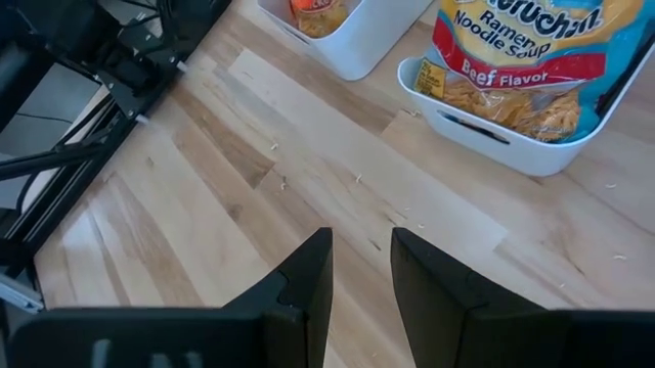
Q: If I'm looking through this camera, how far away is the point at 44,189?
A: Approx. 0.558m
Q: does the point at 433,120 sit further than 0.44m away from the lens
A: Nope
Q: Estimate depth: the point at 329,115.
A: Approx. 0.380m
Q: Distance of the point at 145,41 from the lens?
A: Approx. 0.525m
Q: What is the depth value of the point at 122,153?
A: Approx. 0.540m
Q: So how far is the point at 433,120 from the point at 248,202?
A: Approx. 0.227m
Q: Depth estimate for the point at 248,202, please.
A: Approx. 0.390m
